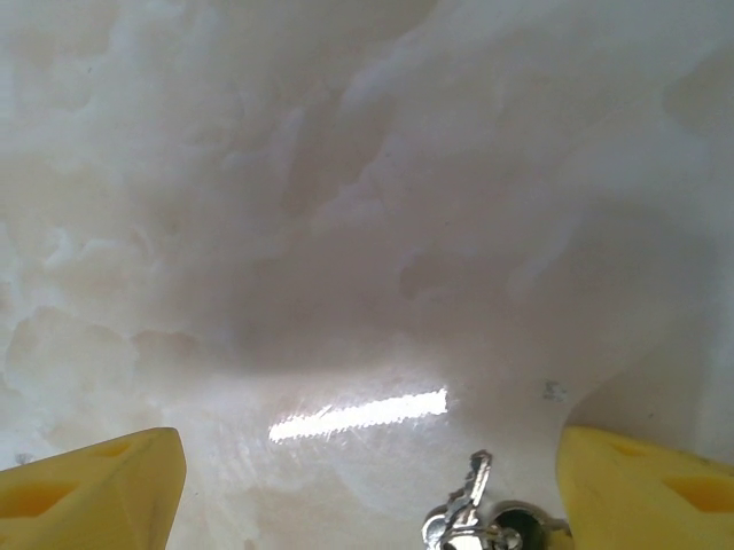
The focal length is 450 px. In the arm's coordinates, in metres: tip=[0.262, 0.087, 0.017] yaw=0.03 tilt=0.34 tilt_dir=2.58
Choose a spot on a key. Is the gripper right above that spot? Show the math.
Key: at (468, 512)
Going straight down, the gripper lands at: (381, 424)
Error right in the picture ~ 0.020 m
Error up in the picture ~ -0.020 m
Picture right, in the arm's axes = (cos(yaw), sin(yaw)) = (cos(0.03), sin(0.03)) = (1.000, 0.030)
Picture up, in the arm's axes = (-sin(yaw), cos(yaw)) = (-0.030, 1.000)
Move = error right * picture right + error up * picture up = 0.020 * (1.000, 0.030) + (-0.020) * (-0.030, 1.000) = (0.021, -0.019) m
Goal = tip + move = (0.262, 0.087) + (0.021, -0.019) = (0.283, 0.068) m
Length of the move = sqrt(0.021**2 + (-0.019)**2) = 0.028 m
Lined up (within 0.02 m)? 0.028 >= 0.02, so no
